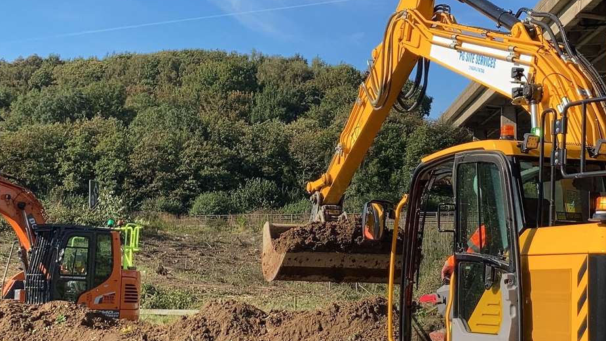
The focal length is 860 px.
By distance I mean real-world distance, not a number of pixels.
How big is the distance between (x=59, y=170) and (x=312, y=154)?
1219 centimetres

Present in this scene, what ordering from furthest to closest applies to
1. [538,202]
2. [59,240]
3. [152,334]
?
[59,240], [152,334], [538,202]

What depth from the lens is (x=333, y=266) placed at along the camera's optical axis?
975 centimetres

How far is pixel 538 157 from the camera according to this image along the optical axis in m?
5.09

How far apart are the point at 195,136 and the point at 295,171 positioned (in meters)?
6.03

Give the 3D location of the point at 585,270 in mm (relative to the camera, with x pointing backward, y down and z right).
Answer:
(-4394, 520, 1473)

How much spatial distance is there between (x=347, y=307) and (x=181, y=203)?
102 feet

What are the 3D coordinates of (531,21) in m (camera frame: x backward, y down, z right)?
(-6.52, -1.13, 1.74)

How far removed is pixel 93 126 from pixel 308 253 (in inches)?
1470

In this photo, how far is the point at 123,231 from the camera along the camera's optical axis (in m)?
22.8

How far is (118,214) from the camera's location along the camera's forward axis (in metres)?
34.9

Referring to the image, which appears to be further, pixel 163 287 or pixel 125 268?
pixel 163 287

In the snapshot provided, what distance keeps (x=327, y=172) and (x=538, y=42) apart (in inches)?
161

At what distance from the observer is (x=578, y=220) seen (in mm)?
5195

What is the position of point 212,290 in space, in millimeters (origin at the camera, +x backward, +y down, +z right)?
(-24512, 3399, -2550)

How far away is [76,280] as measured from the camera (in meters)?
14.3

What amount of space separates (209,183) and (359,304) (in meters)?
31.8

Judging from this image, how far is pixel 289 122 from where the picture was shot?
59.6 metres

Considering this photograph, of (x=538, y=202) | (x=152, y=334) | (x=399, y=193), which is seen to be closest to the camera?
(x=538, y=202)

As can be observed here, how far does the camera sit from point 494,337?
4982 millimetres

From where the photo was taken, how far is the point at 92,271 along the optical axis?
14276mm

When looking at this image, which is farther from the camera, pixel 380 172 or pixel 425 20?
pixel 380 172

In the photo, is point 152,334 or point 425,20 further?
point 152,334
